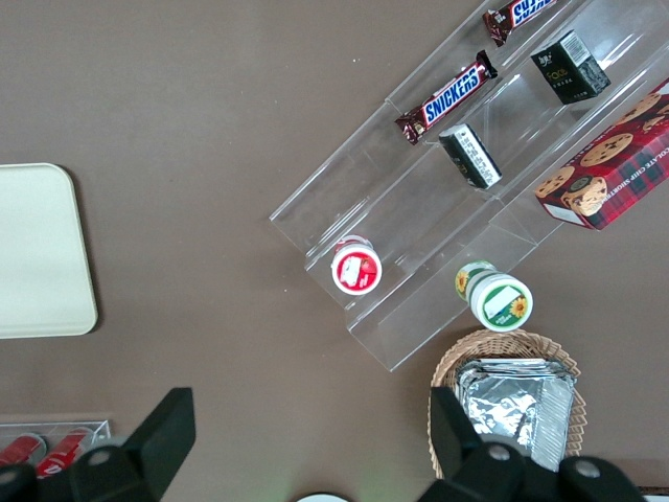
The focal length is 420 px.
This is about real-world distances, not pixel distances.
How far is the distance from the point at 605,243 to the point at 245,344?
1.790 ft

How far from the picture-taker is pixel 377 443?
66.6cm

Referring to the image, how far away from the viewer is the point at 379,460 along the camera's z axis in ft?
2.21

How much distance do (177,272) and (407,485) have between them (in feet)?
1.65

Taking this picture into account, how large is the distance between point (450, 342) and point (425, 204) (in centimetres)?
21.7

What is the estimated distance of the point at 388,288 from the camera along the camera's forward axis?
22.76 inches

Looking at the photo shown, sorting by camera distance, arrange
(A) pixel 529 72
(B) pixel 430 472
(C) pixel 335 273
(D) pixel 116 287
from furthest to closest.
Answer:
1. (B) pixel 430 472
2. (D) pixel 116 287
3. (A) pixel 529 72
4. (C) pixel 335 273

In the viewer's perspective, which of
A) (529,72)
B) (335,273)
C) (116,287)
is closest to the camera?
(335,273)

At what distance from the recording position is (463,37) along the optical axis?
531 millimetres

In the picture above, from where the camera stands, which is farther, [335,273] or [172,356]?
[172,356]

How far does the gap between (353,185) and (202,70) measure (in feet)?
0.81

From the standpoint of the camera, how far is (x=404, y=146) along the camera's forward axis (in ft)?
1.86

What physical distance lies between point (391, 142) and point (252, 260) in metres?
0.26

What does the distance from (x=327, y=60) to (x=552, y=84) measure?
27.0cm

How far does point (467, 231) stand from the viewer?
1.763ft

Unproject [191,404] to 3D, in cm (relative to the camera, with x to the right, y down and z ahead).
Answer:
(-4.9, 5.2, 13.8)

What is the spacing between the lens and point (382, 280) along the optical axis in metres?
0.59

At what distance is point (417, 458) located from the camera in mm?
673

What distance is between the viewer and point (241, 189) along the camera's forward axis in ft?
1.89

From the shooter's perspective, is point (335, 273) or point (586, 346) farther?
point (586, 346)

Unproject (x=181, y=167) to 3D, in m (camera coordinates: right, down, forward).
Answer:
(-0.218, -0.110, 0.569)

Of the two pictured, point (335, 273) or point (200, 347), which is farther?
point (200, 347)

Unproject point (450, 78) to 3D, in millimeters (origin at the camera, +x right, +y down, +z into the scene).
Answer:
(141, -218, 538)
